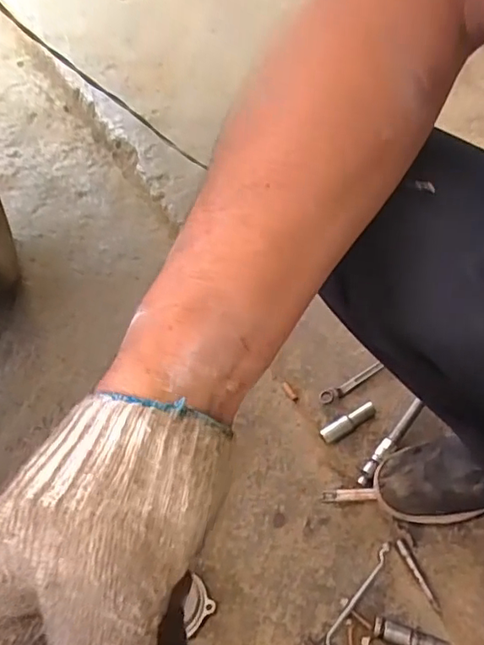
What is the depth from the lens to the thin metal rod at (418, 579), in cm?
60.7
